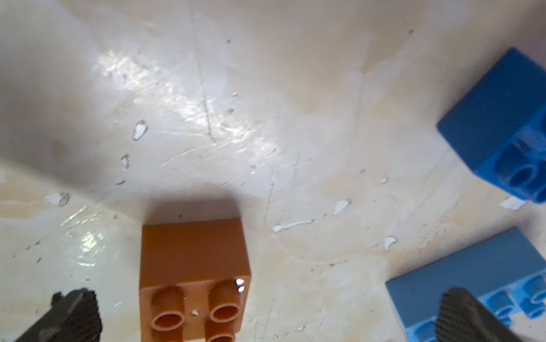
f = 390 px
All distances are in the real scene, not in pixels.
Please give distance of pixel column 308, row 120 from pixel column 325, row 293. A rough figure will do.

4 in

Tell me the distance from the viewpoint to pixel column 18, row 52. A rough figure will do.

3 in

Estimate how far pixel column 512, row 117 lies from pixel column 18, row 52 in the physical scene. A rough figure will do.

5 in

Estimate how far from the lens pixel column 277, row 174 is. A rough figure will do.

5 in

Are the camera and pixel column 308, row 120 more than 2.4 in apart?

yes

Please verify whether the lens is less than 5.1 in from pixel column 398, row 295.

no

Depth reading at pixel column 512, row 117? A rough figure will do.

4 in

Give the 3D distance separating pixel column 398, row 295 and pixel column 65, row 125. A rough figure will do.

6 in

